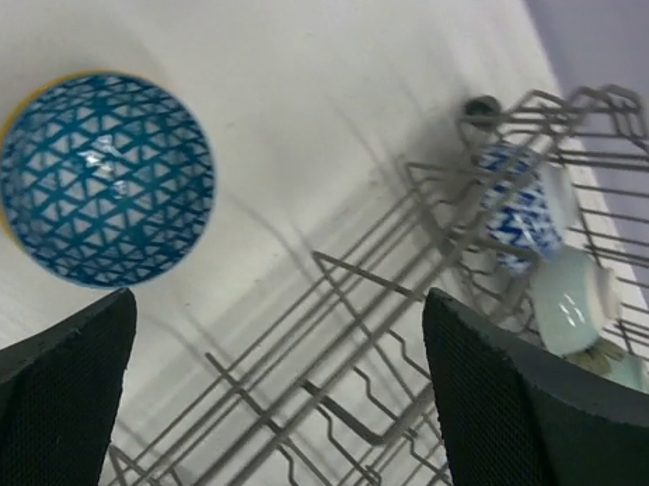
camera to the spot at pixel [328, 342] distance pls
Roughly 48.1 centimetres from the viewpoint.
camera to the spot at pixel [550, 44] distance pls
Roughly 55.5 centimetres from the viewpoint.
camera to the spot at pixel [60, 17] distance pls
Roughly 32.4 centimetres from the viewpoint.
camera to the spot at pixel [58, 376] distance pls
Roughly 9.9 centimetres from the viewpoint.
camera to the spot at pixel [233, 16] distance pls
Roughly 38.2 centimetres from the viewpoint.
